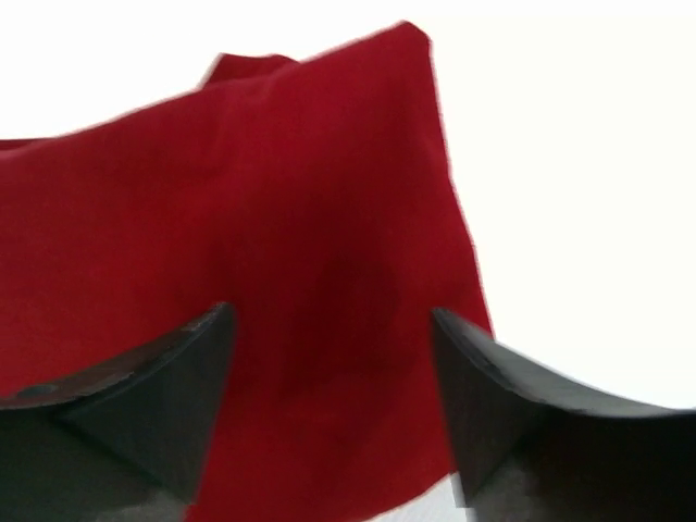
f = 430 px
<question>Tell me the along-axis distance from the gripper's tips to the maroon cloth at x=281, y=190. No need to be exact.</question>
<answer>The maroon cloth at x=281, y=190 is 0.06 m ahead.</answer>
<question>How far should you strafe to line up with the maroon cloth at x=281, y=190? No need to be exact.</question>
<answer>Best guess: 0.02 m to the left.</answer>
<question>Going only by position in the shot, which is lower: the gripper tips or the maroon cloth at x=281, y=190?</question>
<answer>The gripper tips are lower in the shot.</answer>
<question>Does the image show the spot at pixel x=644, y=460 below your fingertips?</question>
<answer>Yes.</answer>
